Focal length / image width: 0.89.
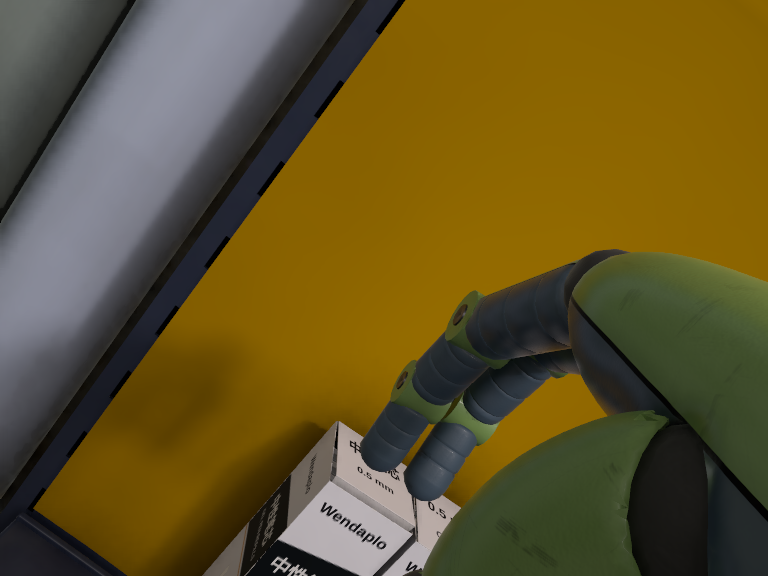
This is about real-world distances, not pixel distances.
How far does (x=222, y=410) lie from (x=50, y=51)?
244 mm

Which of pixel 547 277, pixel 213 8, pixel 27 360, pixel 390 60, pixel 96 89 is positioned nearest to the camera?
pixel 547 277

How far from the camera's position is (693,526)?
71mm

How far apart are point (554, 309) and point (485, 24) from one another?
0.742ft

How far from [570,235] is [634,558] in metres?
0.281

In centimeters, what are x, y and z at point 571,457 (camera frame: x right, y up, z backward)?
(2.3, -2.0, -8.3)

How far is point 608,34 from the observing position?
318 millimetres

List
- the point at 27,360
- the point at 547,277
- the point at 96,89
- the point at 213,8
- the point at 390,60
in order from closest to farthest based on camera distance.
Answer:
the point at 547,277, the point at 390,60, the point at 213,8, the point at 96,89, the point at 27,360

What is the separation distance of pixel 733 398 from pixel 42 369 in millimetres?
504

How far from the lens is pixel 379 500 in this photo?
1.037ft

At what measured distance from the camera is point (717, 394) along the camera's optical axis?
75 mm

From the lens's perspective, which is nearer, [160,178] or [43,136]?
[160,178]

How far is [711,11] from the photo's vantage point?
31.1cm

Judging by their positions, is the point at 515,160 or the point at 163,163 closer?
the point at 515,160

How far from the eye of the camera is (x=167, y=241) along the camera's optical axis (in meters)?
0.477

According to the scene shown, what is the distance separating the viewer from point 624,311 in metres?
0.100

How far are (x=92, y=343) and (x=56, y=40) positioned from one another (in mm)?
208

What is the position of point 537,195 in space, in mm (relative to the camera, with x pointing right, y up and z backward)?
(76, 46, -340)

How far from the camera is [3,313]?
467mm

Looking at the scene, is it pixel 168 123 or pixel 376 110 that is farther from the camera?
pixel 168 123

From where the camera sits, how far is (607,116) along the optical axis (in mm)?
327

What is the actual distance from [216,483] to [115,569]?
95mm

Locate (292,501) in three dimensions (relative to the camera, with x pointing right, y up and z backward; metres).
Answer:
(-0.044, -0.104, -0.335)
